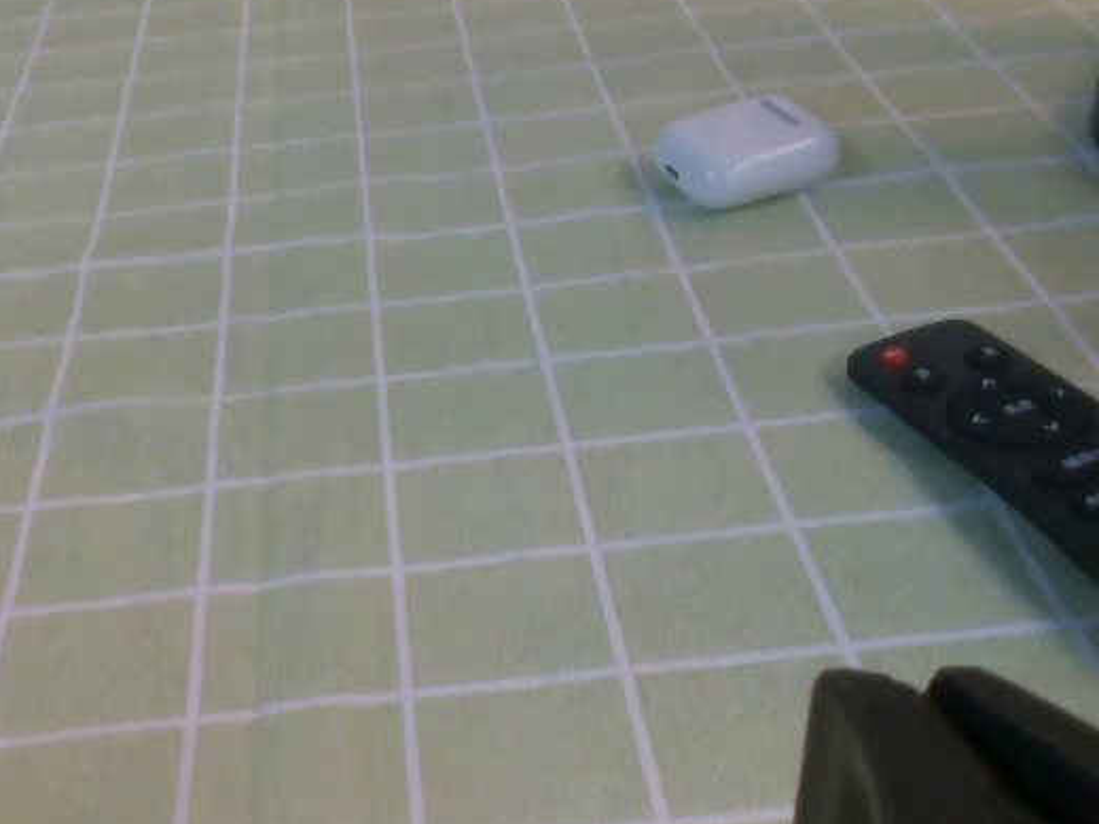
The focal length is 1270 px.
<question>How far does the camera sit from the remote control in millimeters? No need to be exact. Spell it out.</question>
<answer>three hundred eighteen millimetres</answer>
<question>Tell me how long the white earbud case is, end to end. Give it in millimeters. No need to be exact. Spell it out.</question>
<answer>fifty-six millimetres</answer>
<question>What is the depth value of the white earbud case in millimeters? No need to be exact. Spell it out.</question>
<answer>four hundred seventeen millimetres</answer>
